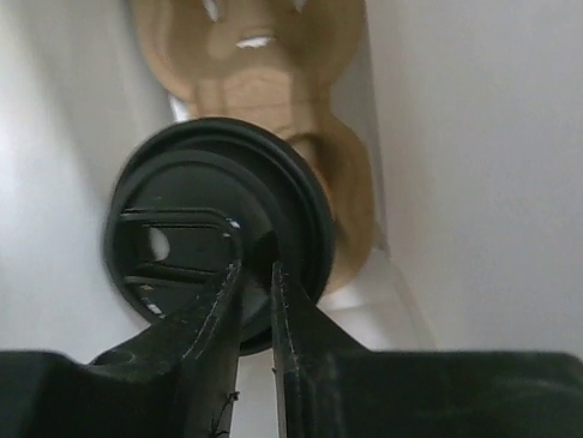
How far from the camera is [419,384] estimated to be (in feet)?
0.109

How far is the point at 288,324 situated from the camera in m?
0.093

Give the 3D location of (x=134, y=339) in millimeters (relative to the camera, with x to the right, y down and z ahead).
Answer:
(-29, 22, 86)

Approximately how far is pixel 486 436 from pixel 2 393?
1.30 inches

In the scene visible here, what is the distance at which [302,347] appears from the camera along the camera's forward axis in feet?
0.268

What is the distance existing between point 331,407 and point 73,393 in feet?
0.067

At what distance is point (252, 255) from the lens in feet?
0.543

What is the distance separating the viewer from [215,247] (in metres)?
0.173

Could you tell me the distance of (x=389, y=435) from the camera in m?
0.031

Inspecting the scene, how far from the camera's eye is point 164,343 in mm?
83

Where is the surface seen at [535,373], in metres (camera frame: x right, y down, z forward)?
(0.017, 0.011, 0.034)

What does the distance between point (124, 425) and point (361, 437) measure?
2.9cm

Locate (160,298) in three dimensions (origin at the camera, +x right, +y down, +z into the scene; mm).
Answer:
(-52, 31, 186)

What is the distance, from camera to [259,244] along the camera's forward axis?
16.5 cm

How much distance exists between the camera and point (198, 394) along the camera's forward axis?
0.240ft

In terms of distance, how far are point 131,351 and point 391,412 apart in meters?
0.058

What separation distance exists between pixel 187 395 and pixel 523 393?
4.5 cm
